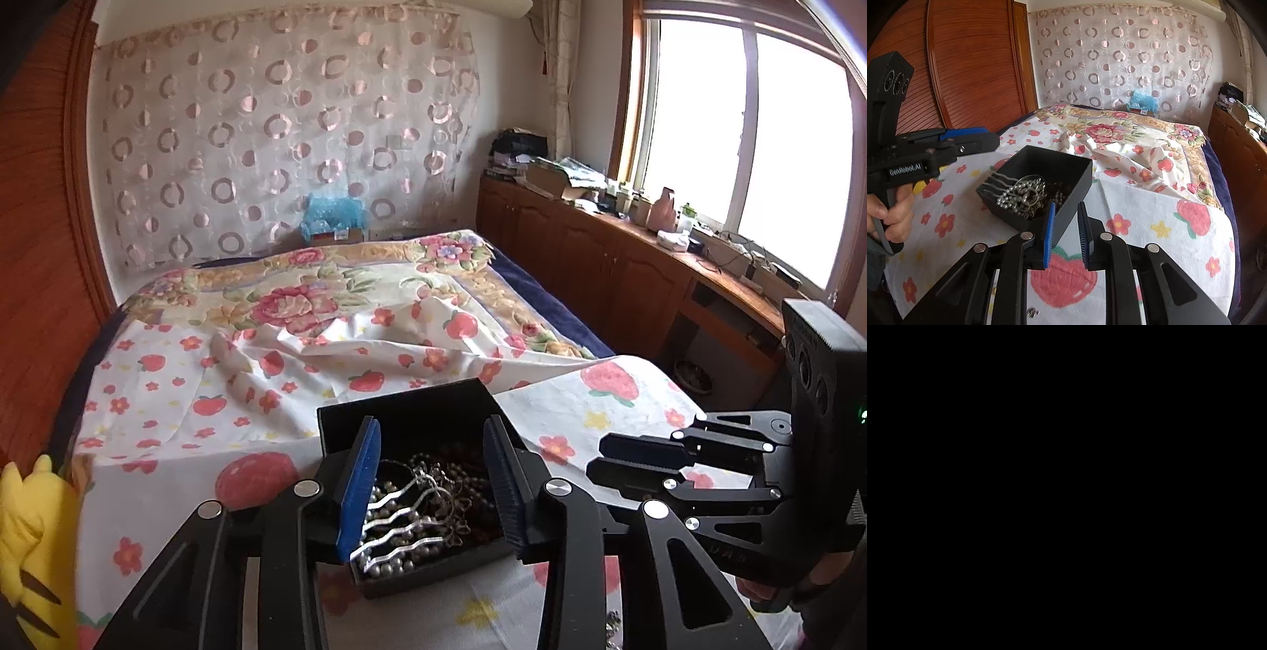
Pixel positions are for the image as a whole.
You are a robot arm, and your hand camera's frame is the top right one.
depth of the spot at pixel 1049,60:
173.6 cm
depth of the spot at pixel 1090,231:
8.4 cm
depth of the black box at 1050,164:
26.2 cm
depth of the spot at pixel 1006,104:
107.8 cm
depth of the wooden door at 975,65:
69.4 cm
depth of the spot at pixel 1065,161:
24.6 cm
